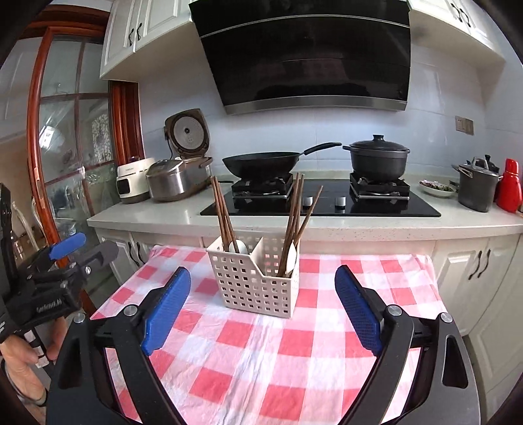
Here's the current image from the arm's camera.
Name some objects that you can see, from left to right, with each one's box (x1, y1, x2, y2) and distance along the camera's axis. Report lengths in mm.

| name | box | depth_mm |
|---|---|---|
| white kitchen appliance | [116, 158, 156, 204] | 900 |
| silver rice cooker | [146, 157, 212, 202] | 826 |
| black gas stove | [200, 173, 441, 217] | 678 |
| black frying pan | [223, 142, 342, 180] | 680 |
| white spoon | [228, 240, 249, 255] | 384 |
| white spoon | [285, 243, 297, 276] | 321 |
| black cooking pot | [343, 135, 410, 182] | 575 |

